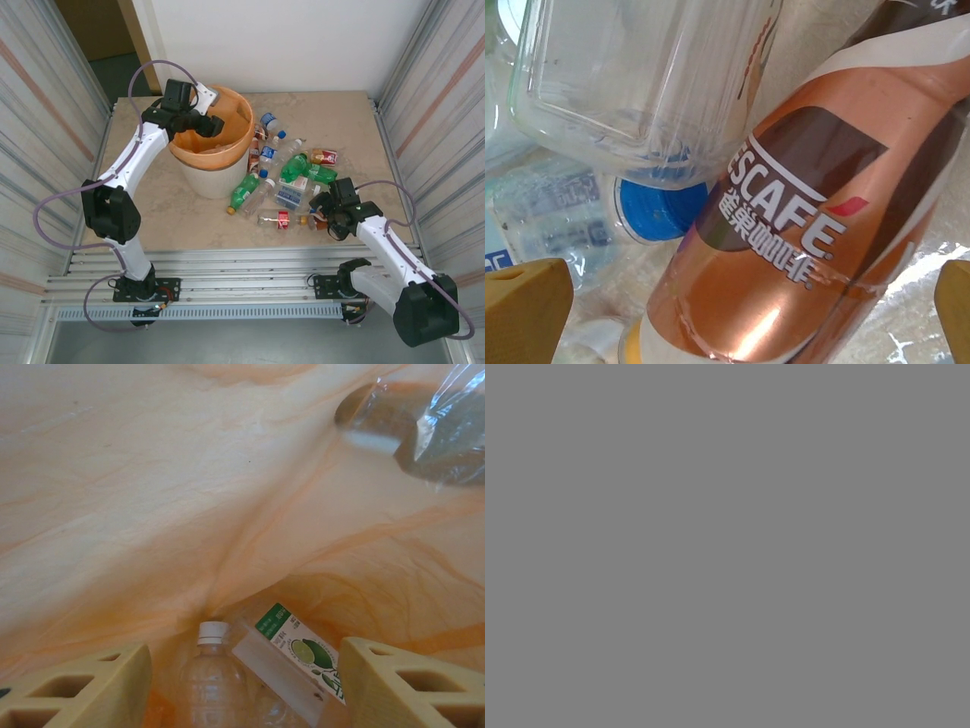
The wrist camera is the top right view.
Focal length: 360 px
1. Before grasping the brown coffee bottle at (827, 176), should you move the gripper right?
yep
